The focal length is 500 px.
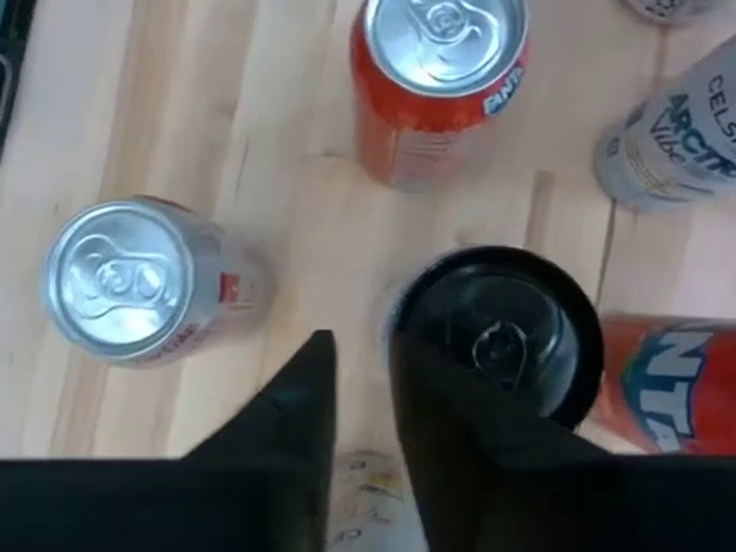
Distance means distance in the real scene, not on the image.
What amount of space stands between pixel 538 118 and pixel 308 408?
10.51 inches

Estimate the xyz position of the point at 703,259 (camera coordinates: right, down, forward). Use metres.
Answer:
(0.183, -0.009, 0.287)

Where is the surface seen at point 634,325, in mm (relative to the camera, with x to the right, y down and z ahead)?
(124, 23, 244)

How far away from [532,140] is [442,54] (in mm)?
140

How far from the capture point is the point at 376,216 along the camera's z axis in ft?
0.943

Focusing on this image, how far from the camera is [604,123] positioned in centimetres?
29.1

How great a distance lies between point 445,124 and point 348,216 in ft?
0.376

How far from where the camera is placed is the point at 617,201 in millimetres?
287

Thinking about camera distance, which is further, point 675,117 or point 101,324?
point 675,117

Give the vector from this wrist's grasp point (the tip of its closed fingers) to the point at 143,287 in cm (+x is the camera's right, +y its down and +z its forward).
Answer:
(-7.8, -1.4, 5.5)

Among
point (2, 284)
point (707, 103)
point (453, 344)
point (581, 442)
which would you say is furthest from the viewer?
point (2, 284)

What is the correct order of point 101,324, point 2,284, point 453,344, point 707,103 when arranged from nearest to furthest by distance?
1. point 453,344
2. point 101,324
3. point 707,103
4. point 2,284

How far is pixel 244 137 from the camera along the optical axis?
0.290m

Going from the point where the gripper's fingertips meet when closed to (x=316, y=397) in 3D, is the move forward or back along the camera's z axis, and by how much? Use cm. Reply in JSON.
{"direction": "back", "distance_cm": 3.6}

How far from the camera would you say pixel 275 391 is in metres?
0.075

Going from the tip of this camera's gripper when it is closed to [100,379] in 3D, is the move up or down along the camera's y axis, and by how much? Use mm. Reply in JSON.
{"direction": "down", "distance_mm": 44}

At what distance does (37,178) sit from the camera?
288mm

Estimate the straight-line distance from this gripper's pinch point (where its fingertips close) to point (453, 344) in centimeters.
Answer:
2.7

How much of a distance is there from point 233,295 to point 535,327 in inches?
4.56

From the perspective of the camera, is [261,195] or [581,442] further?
[261,195]

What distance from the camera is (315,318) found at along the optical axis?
28.5 cm

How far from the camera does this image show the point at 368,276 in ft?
0.937

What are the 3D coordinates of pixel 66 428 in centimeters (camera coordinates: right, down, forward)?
(-17.8, 9.0, 28.1)

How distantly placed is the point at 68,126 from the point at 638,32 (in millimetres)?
340

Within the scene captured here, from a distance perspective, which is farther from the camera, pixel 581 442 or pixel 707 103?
pixel 707 103

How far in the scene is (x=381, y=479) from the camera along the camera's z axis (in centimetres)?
23.9

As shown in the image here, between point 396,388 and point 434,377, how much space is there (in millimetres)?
19
